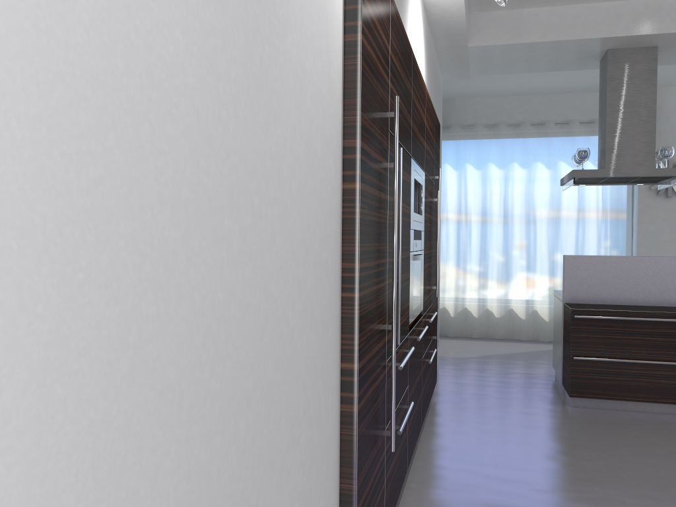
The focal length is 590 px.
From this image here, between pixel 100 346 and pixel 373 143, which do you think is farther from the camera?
pixel 373 143

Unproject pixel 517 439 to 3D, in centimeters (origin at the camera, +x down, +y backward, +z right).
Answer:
(134, -421, 129)

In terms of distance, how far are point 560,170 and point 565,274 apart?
3.26 m

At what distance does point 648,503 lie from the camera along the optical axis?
3.20 m

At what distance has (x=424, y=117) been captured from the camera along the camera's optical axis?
3965mm

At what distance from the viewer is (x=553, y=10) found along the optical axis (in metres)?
5.17

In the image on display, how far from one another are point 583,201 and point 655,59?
10.2 feet

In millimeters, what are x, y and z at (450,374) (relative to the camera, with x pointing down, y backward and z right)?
(1289, -6229, 1198)

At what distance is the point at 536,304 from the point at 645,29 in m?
4.29

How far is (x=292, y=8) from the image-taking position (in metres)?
1.43

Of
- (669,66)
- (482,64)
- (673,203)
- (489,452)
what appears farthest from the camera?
(673,203)

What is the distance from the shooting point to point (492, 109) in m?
8.49

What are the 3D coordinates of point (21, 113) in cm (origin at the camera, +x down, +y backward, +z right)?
(-14, -60, -33)

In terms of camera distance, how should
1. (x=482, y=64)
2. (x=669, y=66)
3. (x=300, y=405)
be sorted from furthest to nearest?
1. (x=669, y=66)
2. (x=482, y=64)
3. (x=300, y=405)

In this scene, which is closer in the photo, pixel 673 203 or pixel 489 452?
pixel 489 452

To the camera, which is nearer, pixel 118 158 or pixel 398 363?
pixel 118 158

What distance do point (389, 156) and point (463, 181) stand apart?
6254 millimetres

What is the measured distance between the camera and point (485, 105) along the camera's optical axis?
27.9 ft

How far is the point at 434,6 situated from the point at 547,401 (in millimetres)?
3479

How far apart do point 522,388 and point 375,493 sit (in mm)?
3742

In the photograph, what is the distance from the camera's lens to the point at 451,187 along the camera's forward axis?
338 inches

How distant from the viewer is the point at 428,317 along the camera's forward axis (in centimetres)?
454

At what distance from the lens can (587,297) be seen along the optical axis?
541 centimetres
